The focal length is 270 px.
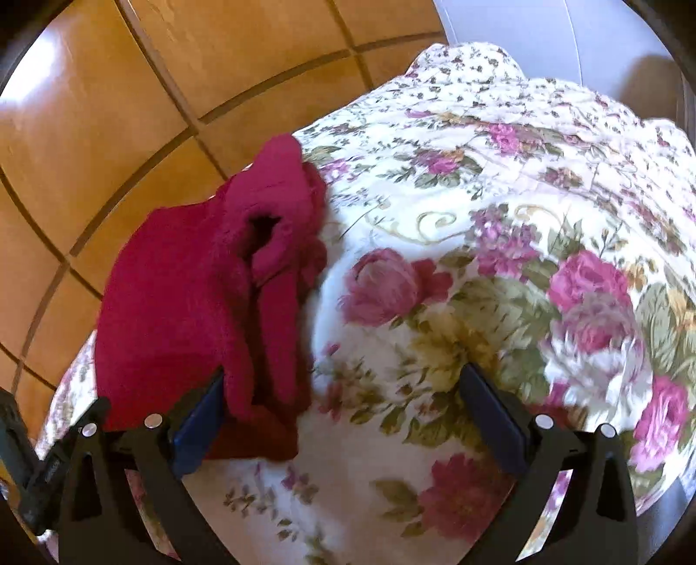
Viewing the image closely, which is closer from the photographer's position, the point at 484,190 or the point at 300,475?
the point at 300,475

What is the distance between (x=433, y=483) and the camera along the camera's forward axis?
0.08 metres

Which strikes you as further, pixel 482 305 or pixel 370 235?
pixel 370 235

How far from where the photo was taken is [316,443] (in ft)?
0.36

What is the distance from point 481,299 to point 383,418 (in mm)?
78

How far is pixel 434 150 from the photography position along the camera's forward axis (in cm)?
24.9

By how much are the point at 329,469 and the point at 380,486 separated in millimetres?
25

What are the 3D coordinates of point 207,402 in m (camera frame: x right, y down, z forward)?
(-0.050, 0.040, 0.079)

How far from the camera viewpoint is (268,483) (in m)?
0.10

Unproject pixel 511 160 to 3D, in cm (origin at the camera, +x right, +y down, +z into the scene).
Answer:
(15.3, -12.2, 19.4)

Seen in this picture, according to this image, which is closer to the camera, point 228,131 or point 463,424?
point 463,424

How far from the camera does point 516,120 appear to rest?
24.6 centimetres

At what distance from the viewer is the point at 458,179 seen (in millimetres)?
201

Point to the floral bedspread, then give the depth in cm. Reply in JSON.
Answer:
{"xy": [500, 261], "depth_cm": 13.7}

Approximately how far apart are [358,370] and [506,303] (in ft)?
0.28

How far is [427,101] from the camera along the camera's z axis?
38.0cm

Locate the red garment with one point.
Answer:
(204, 304)

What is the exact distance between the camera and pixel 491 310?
0.400 feet

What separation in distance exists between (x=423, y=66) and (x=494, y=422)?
0.72m
